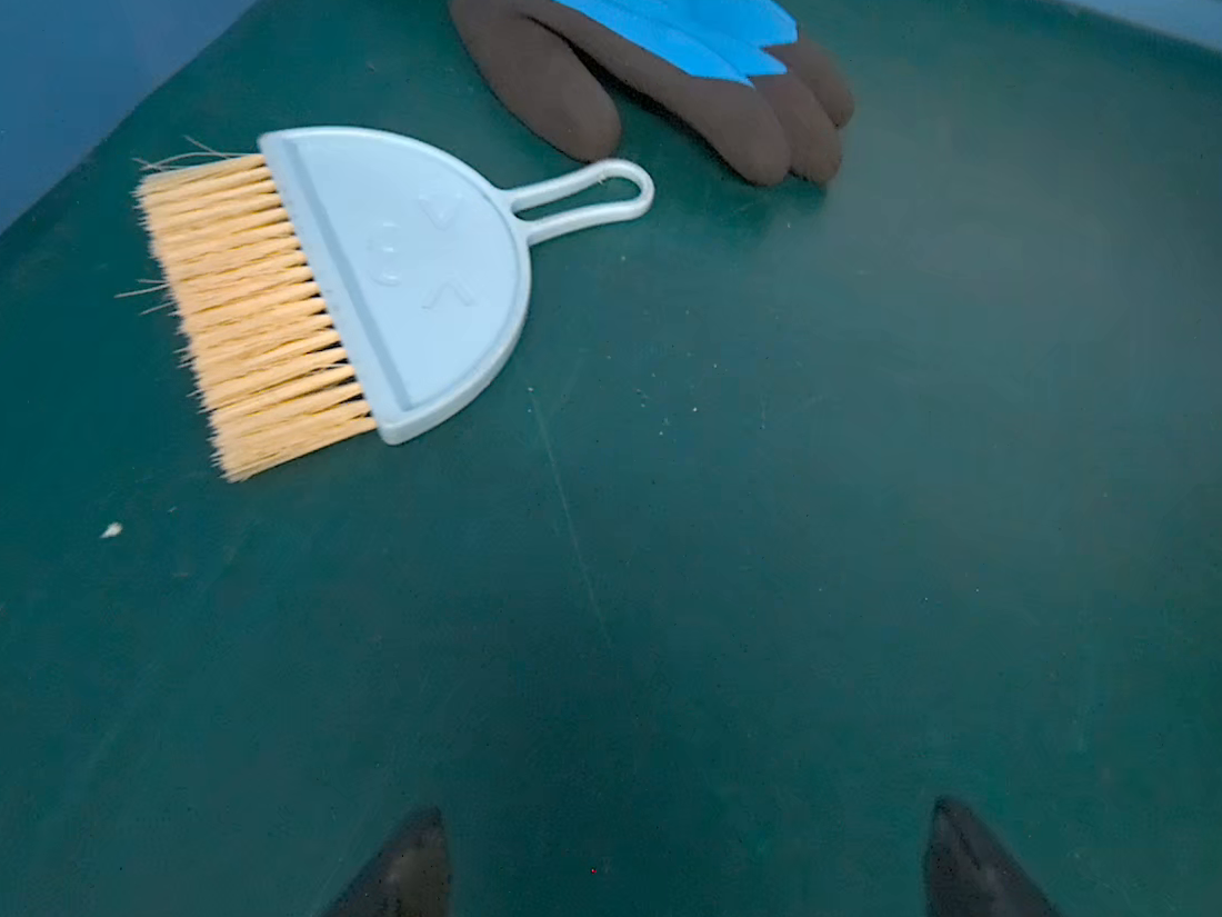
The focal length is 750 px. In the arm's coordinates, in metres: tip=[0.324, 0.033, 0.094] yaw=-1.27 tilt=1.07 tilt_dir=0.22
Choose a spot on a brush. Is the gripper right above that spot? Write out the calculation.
Brush: pixel (329, 289)
Spot straight below the gripper: (637, 844)
Gap right in the image ≈ -0.096 m
Gap up in the image ≈ 0.131 m
Image right, in the arm's axes = (cos(yaw), sin(yaw)) = (cos(-1.27), sin(-1.27)) = (0.296, -0.955)
Image up, in the arm's axes = (-sin(yaw), cos(yaw)) = (0.955, 0.296)
Move = gap right × image right + gap up × image up = -0.096 × (0.296, -0.955) + 0.131 × (0.955, 0.296) = (0.097, 0.130) m
Goal = tip + move = (0.324, 0.033) + (0.097, 0.130) = (0.421, 0.163) m
Length of the move = √(0.097² + 0.130²) = 0.162 m
Lined up (within 0.02 m)? 0.162 ≥ 0.02, so no
